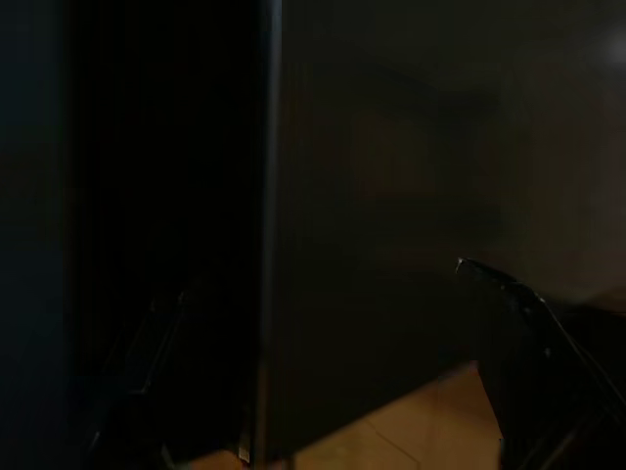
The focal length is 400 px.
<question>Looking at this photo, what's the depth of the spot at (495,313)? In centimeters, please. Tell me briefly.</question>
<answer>Close to 8.6 cm.</answer>
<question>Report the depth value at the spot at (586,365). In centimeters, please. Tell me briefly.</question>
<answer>6.6 cm, roughly.</answer>
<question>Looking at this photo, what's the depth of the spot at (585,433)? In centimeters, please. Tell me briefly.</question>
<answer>Roughly 6.2 cm.</answer>
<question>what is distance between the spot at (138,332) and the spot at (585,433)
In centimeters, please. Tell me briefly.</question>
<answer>~7.9 cm</answer>
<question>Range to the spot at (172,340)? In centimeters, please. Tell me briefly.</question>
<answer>About 7.5 cm.</answer>
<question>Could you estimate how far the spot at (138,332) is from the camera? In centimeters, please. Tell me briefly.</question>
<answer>About 7.7 cm from the camera.</answer>
